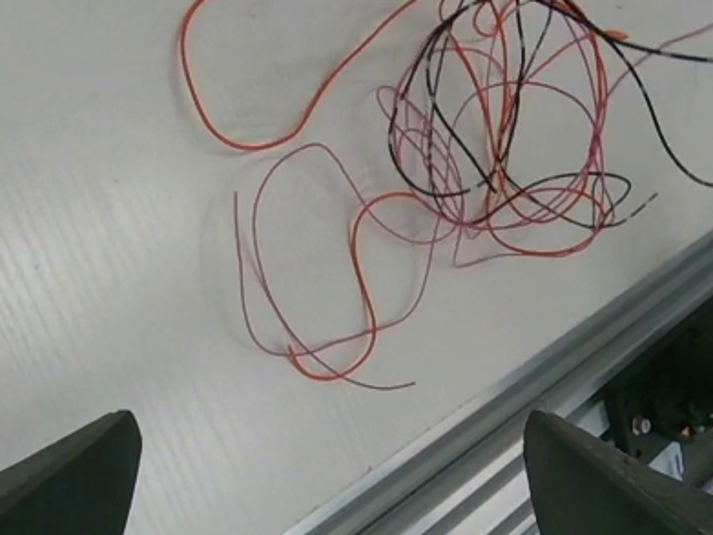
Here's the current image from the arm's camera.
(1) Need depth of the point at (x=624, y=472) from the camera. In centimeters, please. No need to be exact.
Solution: About 10 centimeters from the camera.
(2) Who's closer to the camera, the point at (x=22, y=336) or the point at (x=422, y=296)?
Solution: Looks like the point at (x=22, y=336).
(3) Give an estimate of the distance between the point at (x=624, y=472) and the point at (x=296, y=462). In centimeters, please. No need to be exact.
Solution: About 25 centimeters, straight-line.
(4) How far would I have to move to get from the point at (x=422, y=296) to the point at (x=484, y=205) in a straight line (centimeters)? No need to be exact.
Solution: ~7 centimeters
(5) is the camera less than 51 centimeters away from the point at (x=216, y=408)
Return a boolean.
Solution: true
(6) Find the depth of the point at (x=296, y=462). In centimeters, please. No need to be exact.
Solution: Approximately 34 centimeters.
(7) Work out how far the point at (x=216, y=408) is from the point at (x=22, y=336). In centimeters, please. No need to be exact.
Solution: 9 centimeters
